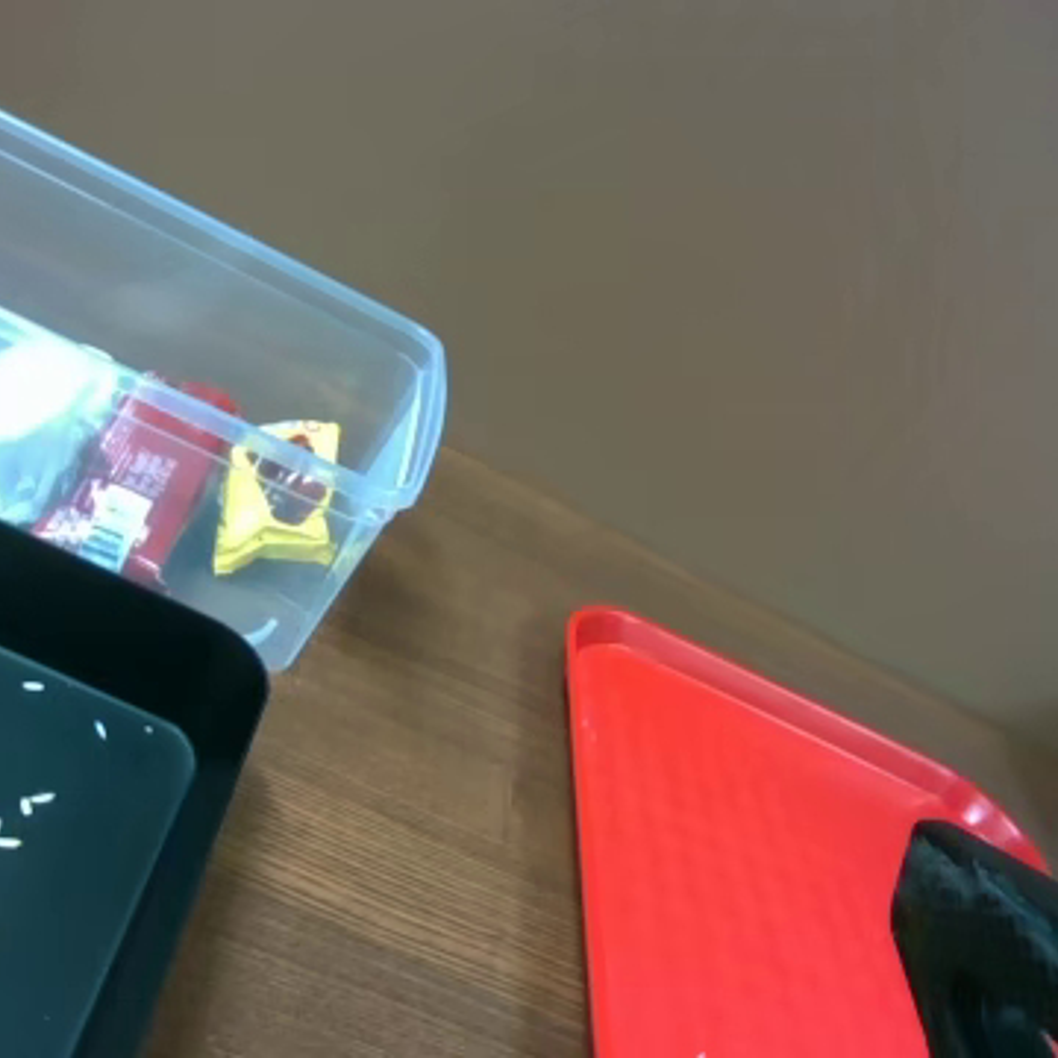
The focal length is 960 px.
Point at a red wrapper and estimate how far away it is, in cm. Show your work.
Position in the image: (119, 524)
Edges: (86, 465), (188, 516)
Size in the image = √((188 − 86)² + (516 − 465)²) = 114 px
Actual size ≈ 3.7 cm
Distance = focal length × actual size / size in the image = 960 × 3.7 / 114 = 31.2 cm
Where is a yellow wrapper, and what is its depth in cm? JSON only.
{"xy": [274, 512], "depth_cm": 31.7}
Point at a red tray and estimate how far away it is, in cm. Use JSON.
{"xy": [750, 803], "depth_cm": 45.2}
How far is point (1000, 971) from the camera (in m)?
0.078
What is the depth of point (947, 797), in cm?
54.6
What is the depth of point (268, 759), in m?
0.333
